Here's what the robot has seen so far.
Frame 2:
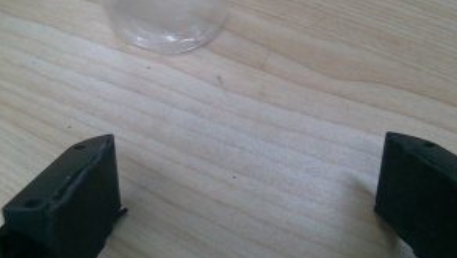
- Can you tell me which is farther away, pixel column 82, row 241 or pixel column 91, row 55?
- Pixel column 91, row 55 is farther.
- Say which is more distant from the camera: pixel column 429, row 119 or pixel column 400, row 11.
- The more distant is pixel column 400, row 11.
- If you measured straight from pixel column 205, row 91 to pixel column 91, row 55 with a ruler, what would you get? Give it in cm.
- About 4.7 cm, straight-line.
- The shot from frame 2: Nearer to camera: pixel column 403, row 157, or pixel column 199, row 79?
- Pixel column 403, row 157 is closer to the camera.
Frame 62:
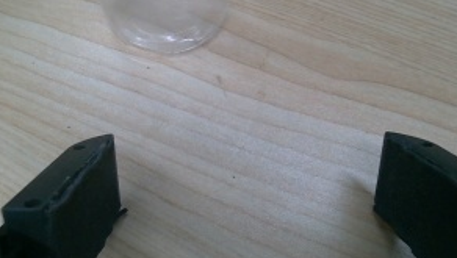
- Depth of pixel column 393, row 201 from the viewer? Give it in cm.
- That's 8.3 cm.
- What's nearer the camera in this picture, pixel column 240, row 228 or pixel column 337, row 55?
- Pixel column 240, row 228, it seems.
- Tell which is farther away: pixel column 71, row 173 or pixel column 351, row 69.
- Pixel column 351, row 69 is farther.
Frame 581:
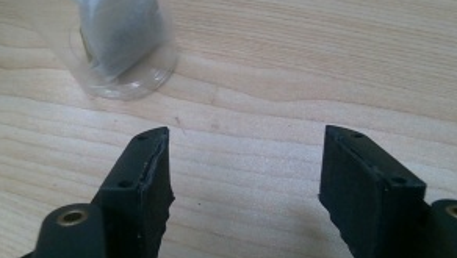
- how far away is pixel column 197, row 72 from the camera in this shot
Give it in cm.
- Close to 15.6 cm.
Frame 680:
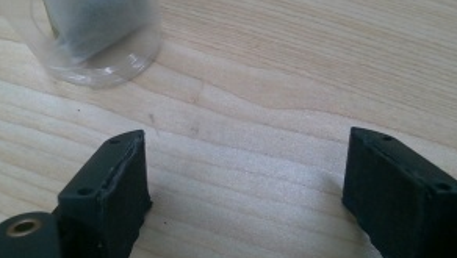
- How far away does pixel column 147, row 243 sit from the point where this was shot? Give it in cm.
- 9.9 cm from the camera.
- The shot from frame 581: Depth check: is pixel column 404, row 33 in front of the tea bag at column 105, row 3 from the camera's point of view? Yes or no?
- no
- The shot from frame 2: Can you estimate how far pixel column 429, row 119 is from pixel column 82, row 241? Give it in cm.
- Roughly 11.4 cm in a straight line.
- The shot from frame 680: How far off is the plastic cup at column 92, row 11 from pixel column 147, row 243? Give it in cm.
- My estimate is 7.8 cm.
